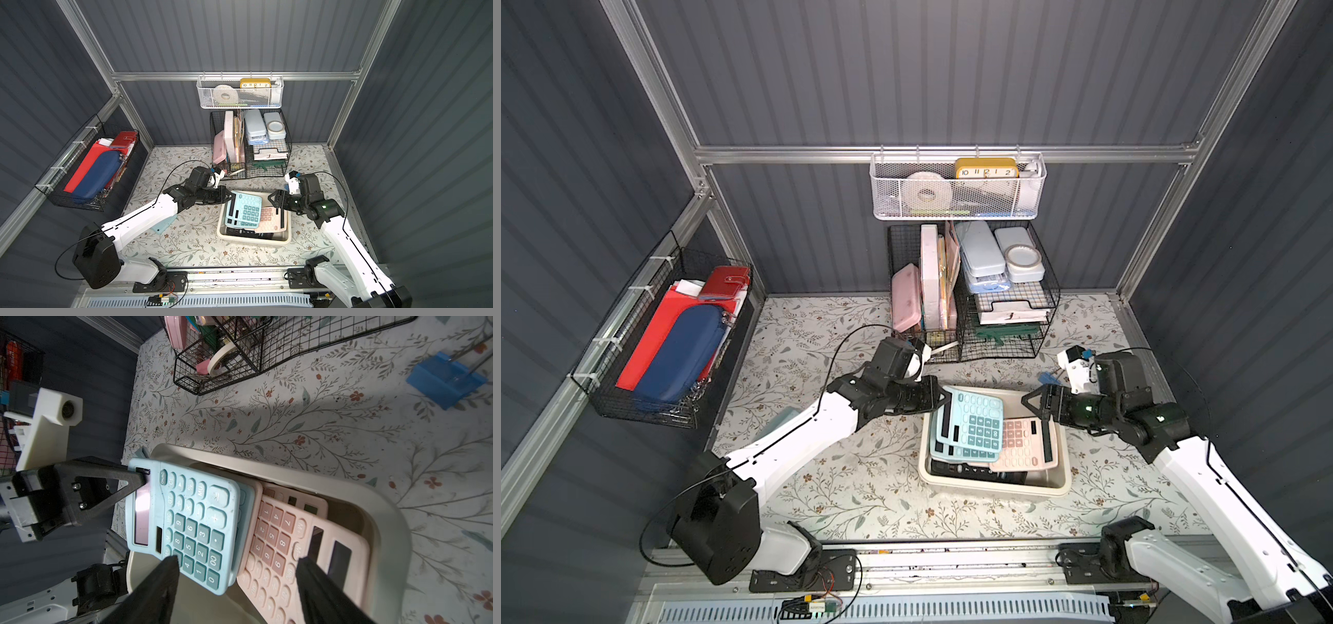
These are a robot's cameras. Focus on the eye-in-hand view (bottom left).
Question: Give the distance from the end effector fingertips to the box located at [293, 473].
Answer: 7.0 cm

